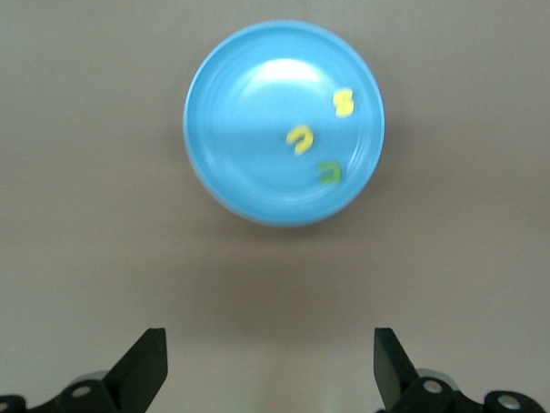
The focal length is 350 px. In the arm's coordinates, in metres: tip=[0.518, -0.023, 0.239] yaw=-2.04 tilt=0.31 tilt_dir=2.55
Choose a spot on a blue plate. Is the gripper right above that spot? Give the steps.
Blue plate: pixel (245, 153)
Spot straight below the gripper: (292, 175)
Error right in the picture: about -0.048 m
Error up in the picture: about 0.025 m
Picture right, in the arm's axes = (cos(yaw), sin(yaw)) = (cos(-2.04), sin(-2.04)) = (-0.452, -0.892)
Picture up, in the arm's axes = (-sin(yaw), cos(yaw)) = (0.892, -0.452)
Move = error right * picture right + error up * picture up = -0.048 * (-0.452, -0.892) + 0.025 * (0.892, -0.452) = (0.044, 0.032) m
Target = tip + move = (0.518, -0.023) + (0.044, 0.032) = (0.562, 0.009) m
Length of the move = sqrt(0.044^2 + 0.032^2) = 0.054 m
Lined up (within 0.02 m)? 0.054 >= 0.02, so no
